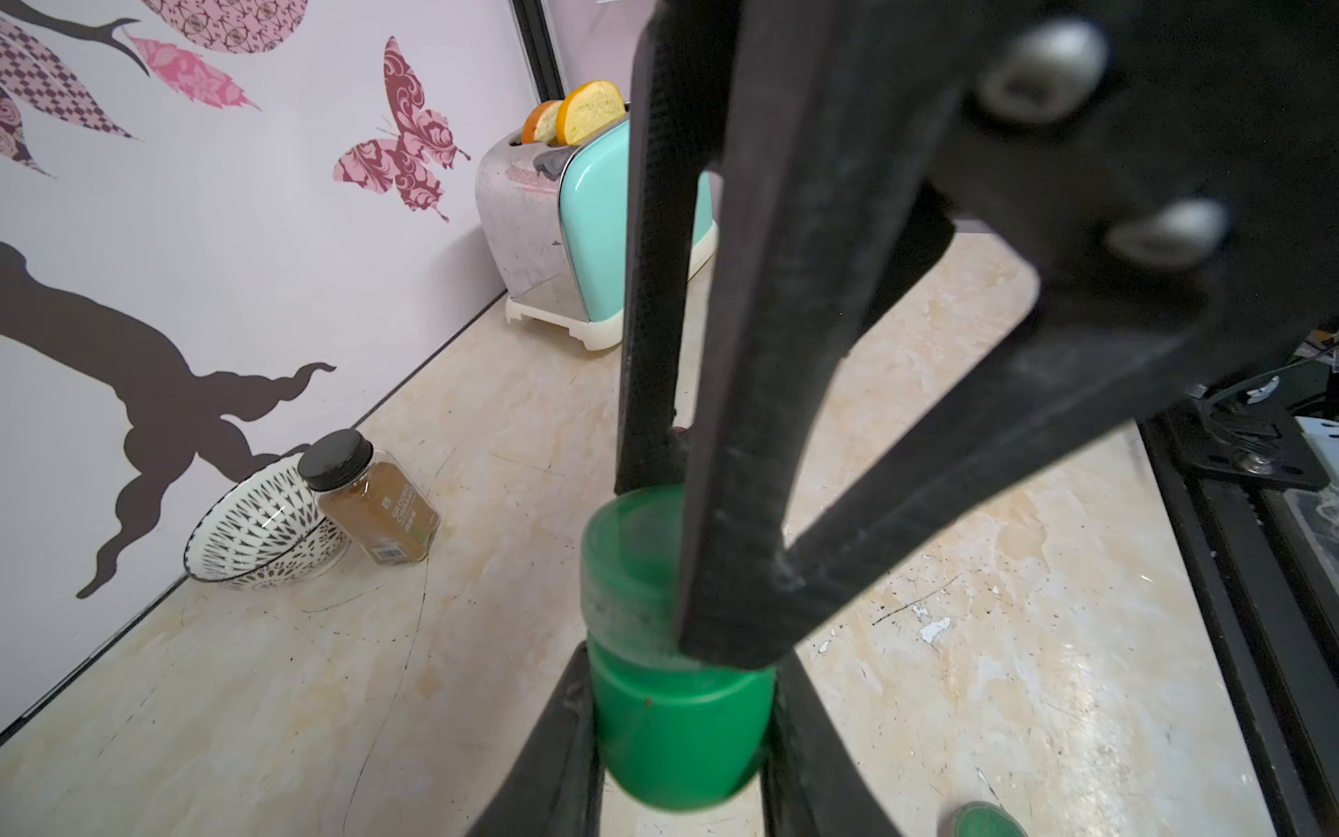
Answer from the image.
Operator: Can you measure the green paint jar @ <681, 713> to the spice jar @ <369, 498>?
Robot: 33.7 cm
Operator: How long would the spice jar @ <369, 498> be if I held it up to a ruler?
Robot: 11.1 cm
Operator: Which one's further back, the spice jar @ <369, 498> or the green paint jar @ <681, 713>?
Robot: the spice jar
